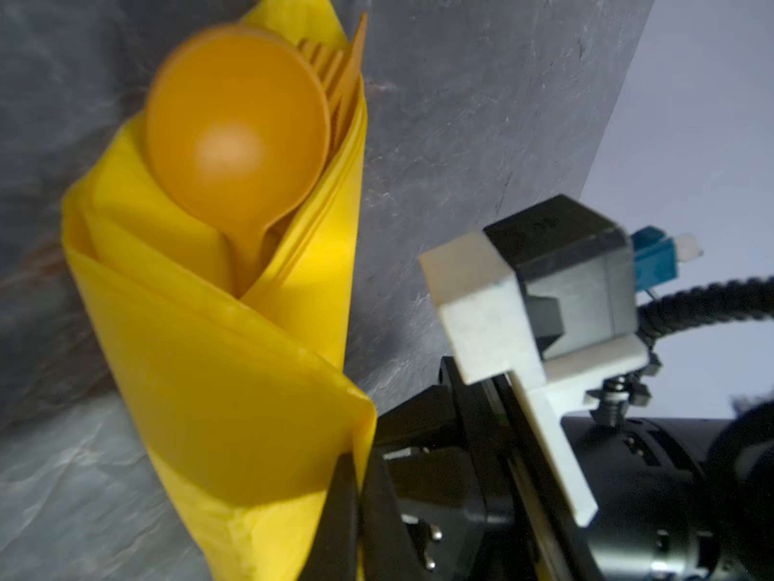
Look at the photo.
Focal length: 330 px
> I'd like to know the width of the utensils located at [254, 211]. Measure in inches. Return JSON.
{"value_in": 1.6}
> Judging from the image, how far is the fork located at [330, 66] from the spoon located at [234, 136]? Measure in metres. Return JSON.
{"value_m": 0.033}
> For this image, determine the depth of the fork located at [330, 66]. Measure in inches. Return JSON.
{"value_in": 3.3}
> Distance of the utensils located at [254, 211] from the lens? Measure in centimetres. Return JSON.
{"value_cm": 8.2}
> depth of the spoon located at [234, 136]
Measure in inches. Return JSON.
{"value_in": 2.8}
